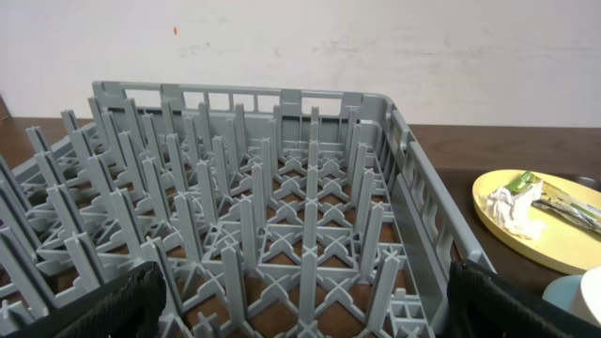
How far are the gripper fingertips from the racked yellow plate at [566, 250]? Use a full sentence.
From the fingertips, the distance to the racked yellow plate at [566, 250] comes to 373 mm.
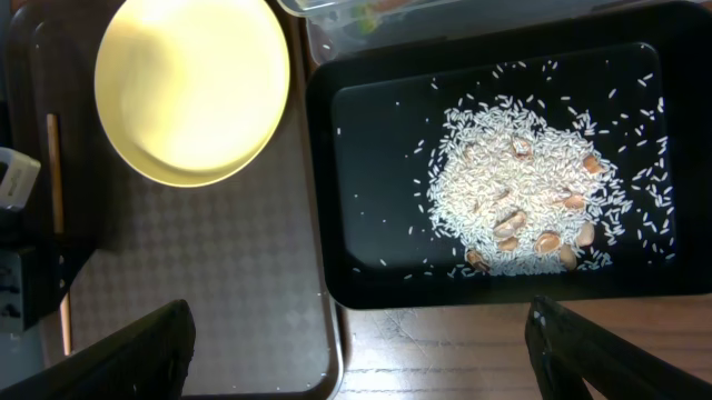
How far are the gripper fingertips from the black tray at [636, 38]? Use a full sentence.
From the fingertips, the distance to the black tray at [636, 38] comes to 298 mm.
